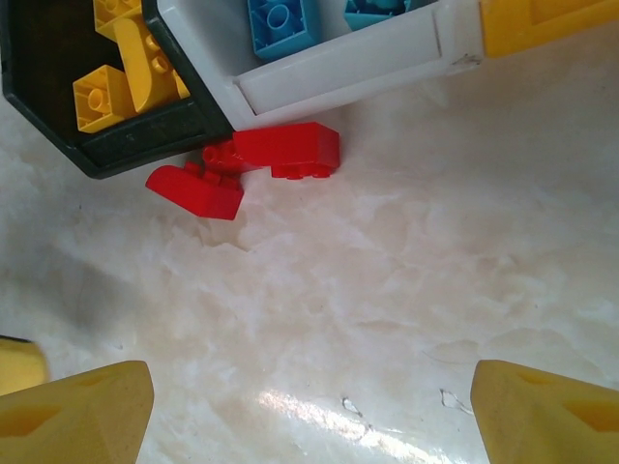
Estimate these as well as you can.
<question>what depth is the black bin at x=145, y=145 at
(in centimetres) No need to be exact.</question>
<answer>22</answer>
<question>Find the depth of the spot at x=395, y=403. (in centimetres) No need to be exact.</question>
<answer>19</answer>
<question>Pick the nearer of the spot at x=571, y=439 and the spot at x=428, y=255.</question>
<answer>spot at x=571, y=439</answer>
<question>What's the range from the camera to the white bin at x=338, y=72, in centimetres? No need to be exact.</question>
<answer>17</answer>
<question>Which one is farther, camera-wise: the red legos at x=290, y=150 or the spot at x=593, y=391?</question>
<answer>red legos at x=290, y=150</answer>
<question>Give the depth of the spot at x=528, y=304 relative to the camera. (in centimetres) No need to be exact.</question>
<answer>17</answer>
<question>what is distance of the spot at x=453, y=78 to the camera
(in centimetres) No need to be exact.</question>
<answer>18</answer>
